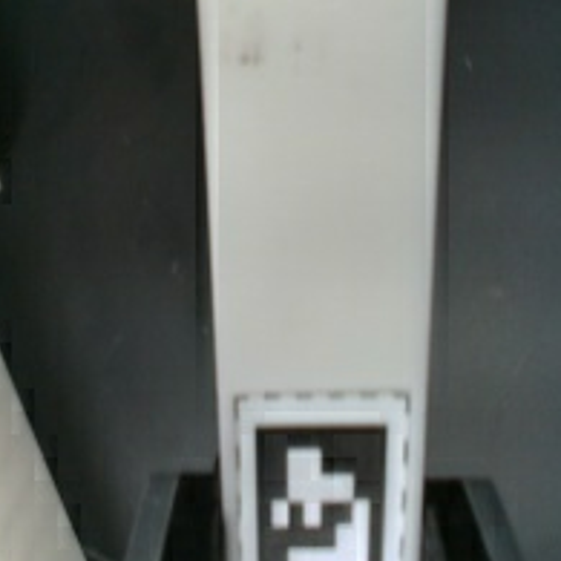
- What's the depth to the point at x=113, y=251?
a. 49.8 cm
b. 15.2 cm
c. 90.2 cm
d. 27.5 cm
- b
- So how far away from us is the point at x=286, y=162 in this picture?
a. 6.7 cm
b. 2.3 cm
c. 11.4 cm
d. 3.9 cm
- a
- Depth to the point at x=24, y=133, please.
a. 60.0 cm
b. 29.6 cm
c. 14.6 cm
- c
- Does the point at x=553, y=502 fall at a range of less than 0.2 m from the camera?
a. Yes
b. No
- a
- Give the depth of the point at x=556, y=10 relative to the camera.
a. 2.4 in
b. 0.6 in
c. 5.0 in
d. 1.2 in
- c
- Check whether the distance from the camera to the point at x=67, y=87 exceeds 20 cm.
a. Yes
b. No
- b
